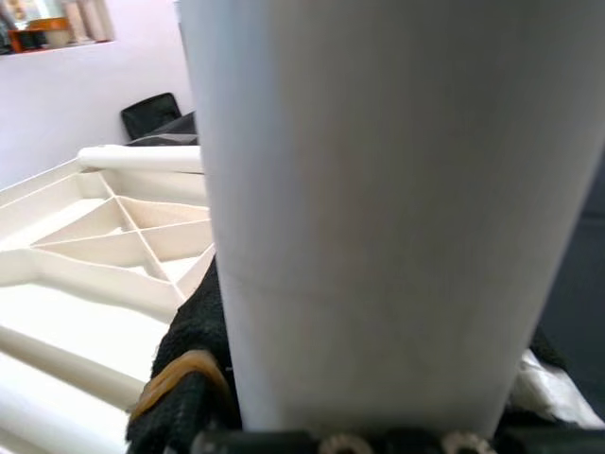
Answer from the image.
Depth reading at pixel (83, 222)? 11.4 in
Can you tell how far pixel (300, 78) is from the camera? 1.8 in
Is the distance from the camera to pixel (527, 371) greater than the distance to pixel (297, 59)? Yes
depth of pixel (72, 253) 10.1 in
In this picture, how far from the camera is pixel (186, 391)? 2.5 in
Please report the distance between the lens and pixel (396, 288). 2.2 in
